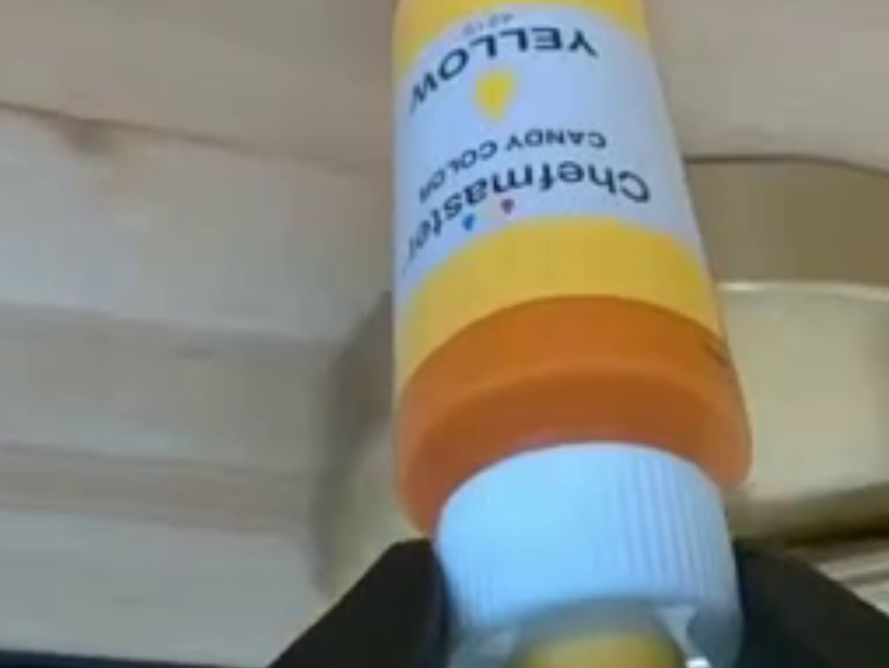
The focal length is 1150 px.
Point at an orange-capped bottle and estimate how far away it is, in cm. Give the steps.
Pixel: (568, 410)
Endpoints: (397, 452), (747, 452)
Size in pixels = 747 - 397 = 350 px
Actual size ≈ 3.3 cm
Distance from the camera = focal length * actual size / size in pixels = 1150 * 3.3 / 350 = 10.8 cm
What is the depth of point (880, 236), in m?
0.180
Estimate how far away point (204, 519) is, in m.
0.265
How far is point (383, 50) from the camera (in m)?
0.170
